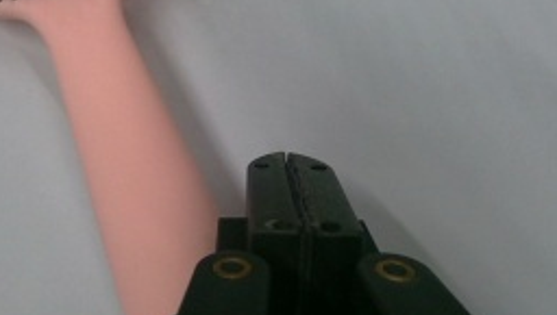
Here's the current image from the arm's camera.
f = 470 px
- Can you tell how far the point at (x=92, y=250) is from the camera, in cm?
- 11.7 centimetres
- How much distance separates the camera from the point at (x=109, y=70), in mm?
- 101 millimetres
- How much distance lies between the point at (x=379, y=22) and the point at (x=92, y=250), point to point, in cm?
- 10.2 centimetres
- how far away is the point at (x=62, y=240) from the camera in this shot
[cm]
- 11.7 centimetres
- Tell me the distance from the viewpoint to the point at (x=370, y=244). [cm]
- 8.3 centimetres
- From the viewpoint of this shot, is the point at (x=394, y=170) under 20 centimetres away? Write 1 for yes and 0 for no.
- 1
